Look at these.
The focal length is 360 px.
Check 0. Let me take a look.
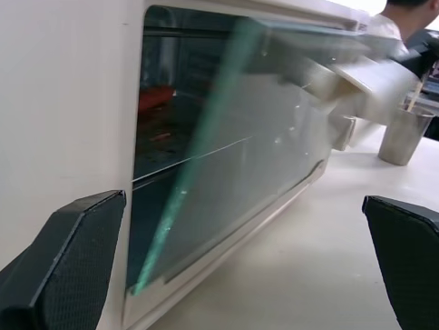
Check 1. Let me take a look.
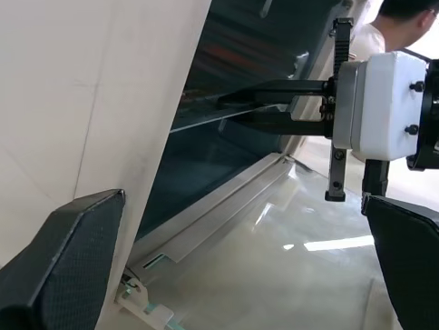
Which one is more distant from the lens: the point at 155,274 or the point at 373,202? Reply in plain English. The farther one is the point at 155,274.
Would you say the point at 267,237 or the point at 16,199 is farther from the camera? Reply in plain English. Farther: the point at 267,237
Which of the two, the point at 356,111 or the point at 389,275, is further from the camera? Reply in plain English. The point at 356,111, by depth.
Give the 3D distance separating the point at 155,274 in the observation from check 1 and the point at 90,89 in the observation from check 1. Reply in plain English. roughly 112 mm
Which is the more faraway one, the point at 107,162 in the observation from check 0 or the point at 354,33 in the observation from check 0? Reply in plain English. The point at 354,33 in the observation from check 0 is farther.
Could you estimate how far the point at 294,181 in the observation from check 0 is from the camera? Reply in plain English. 306 mm, roughly.
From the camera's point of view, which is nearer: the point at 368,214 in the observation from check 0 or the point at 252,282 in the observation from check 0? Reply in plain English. The nearer one is the point at 368,214 in the observation from check 0.
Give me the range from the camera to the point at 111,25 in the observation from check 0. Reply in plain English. Maybe 106 mm.
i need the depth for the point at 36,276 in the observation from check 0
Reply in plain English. 59 mm, roughly.
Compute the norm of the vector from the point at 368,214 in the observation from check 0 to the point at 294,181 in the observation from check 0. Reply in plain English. 206 mm or so.
